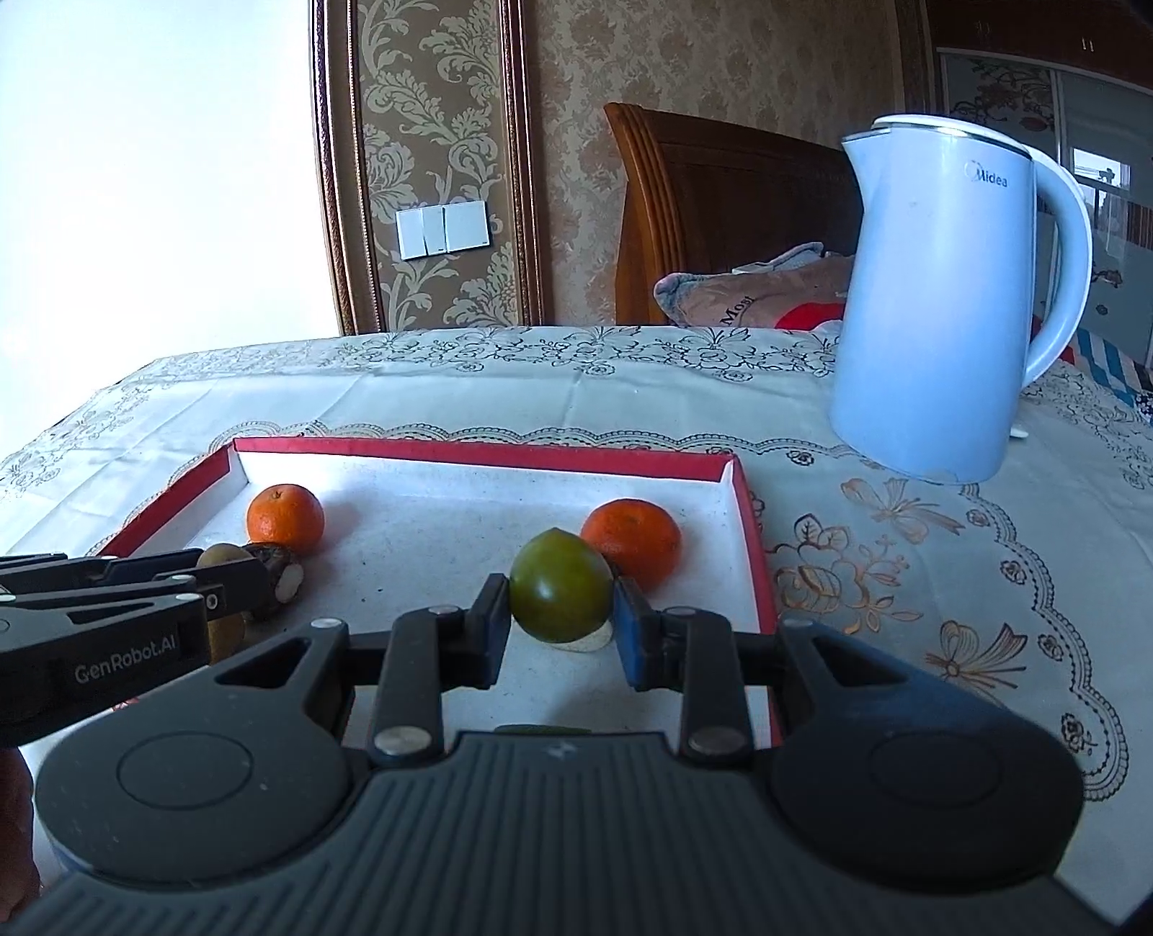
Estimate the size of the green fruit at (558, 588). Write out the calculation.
Real span ≈ 2.9 cm
Edge pixels: (517, 555), (602, 623)
Span in pixels = √((602 - 517)² + (623 - 555)²) = 109 px
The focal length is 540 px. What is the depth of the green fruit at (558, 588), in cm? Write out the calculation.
Depth = focal length · real span / span in pixels = 540 · 2.9 / 109 = 14.4 cm
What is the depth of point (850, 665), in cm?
7.3
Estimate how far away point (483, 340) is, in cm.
56.4
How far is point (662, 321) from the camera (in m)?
1.132
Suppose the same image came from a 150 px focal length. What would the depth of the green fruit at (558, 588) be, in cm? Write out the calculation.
Depth = focal length · real span / span in pixels = 150 · 2.9 / 109 = 4.0 cm
